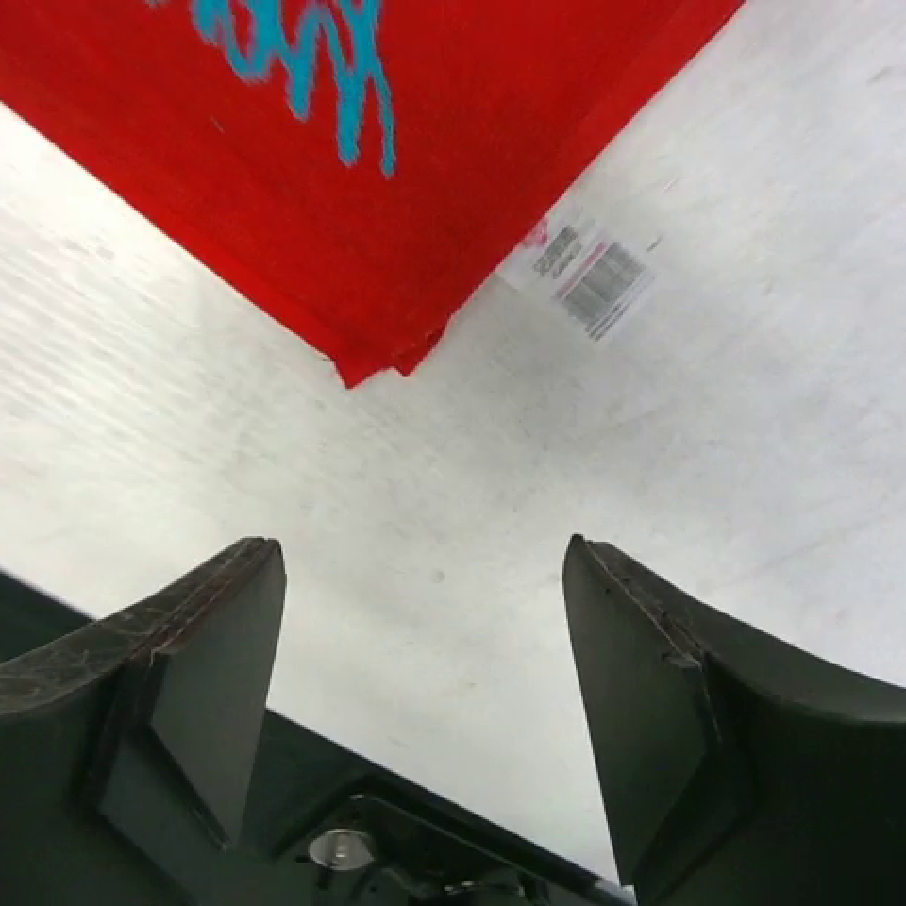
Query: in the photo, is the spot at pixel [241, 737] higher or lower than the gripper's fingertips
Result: lower
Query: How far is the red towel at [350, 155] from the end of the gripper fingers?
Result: 0.10 meters
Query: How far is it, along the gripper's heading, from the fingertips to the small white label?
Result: 0.09 meters
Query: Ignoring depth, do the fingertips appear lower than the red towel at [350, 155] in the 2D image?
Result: yes
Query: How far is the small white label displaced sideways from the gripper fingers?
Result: 0.04 meters to the right
